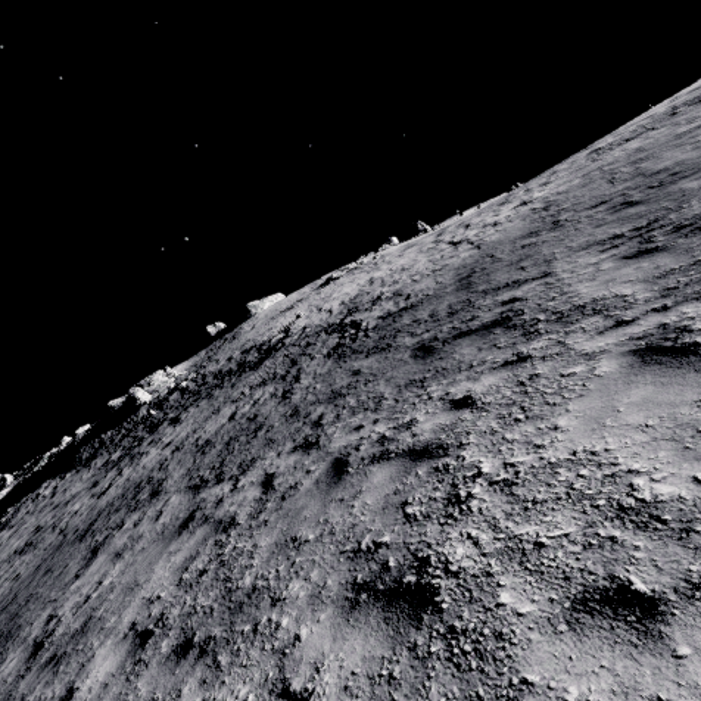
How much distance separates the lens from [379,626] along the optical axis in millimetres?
3157

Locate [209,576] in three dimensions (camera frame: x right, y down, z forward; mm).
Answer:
(-1826, 2892, 6043)

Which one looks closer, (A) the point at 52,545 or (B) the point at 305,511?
(B) the point at 305,511

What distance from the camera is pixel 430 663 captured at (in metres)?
2.63

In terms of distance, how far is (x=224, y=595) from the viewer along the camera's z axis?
5196 millimetres

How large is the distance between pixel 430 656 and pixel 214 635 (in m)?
2.72

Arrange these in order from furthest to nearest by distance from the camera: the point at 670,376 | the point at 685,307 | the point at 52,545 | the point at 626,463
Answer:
the point at 52,545, the point at 685,307, the point at 670,376, the point at 626,463

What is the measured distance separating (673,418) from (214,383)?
29.7 meters

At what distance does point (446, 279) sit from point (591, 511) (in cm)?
1278

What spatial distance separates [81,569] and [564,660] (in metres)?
11.6

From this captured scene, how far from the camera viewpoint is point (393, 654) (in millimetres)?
2858

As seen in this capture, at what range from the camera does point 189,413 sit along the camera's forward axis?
2516 centimetres

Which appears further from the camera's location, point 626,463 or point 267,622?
point 267,622

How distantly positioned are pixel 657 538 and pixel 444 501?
1760 mm

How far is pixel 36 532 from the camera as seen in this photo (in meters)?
20.4

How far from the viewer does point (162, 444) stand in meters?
20.7

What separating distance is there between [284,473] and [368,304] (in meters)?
12.8

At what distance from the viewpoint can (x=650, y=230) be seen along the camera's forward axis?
342 inches

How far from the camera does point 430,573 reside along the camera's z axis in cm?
332

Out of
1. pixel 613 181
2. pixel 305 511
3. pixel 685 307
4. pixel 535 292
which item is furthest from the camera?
pixel 613 181

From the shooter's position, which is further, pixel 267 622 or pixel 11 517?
pixel 11 517

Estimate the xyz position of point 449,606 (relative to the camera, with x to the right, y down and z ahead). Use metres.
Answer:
(0.58, 1.52, 2.93)

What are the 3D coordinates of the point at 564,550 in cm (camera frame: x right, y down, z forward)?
(120, 113, 282)
